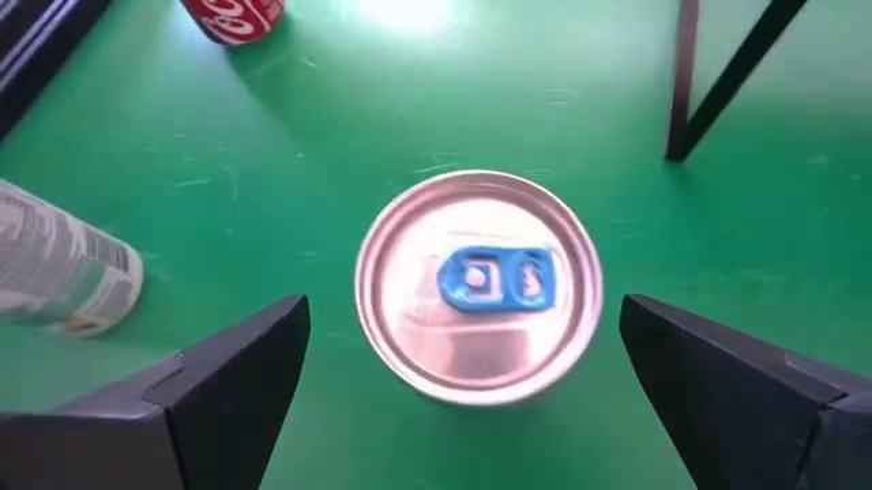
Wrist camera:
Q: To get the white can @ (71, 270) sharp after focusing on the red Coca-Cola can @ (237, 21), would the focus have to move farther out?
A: no
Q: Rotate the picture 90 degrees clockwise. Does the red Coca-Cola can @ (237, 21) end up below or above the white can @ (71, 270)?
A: below
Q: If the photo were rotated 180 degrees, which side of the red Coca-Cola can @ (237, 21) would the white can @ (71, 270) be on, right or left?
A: right
